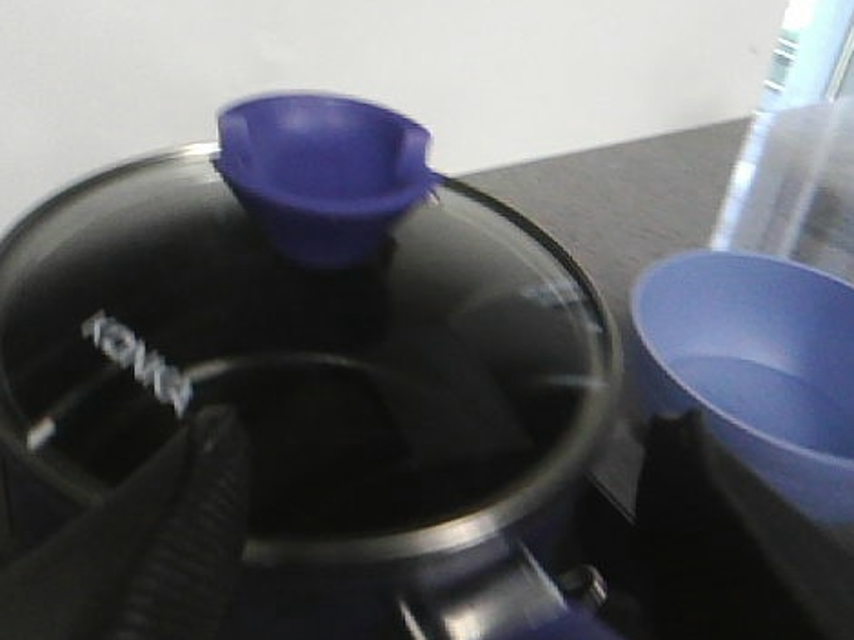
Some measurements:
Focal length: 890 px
- depth relative to the camera, the pot seen at (420, 380) vs the lighter blue bowl seen at (807, 377): farther or closer?
- Closer
- Keeping the lighter blue bowl seen at (807, 377) where it is, which way must the pot seen at (420, 380) be moved to reach it, right or left?
- Right
